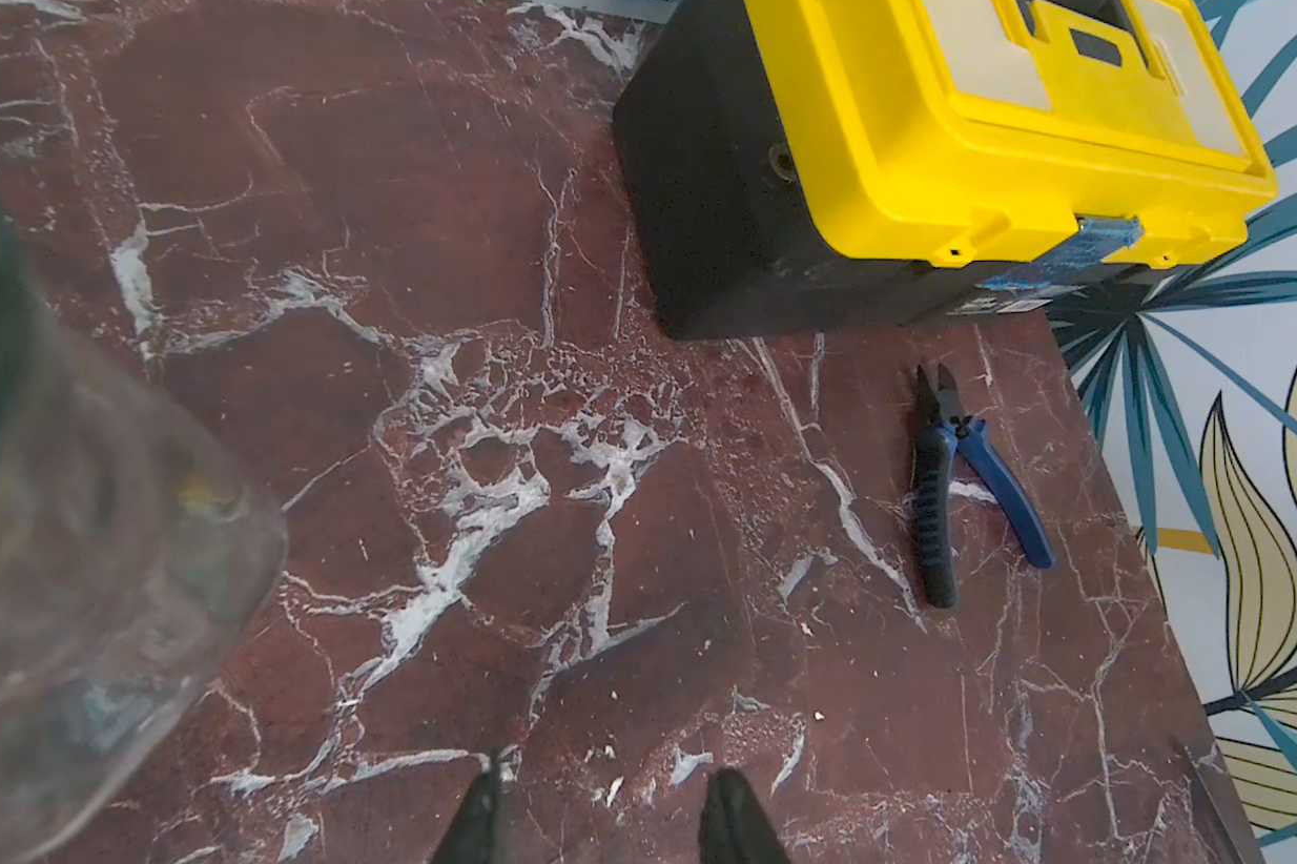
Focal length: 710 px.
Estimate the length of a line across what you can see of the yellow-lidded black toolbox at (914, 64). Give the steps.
Physical span ≈ 36.7 cm
Opposite edges: (615, 129), (1194, 5)
Span in pixels = √((1194 - 615)² + (129 - 5)²) = 592 px
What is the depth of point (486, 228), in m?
0.360
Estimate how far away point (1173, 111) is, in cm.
37.0
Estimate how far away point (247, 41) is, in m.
0.329
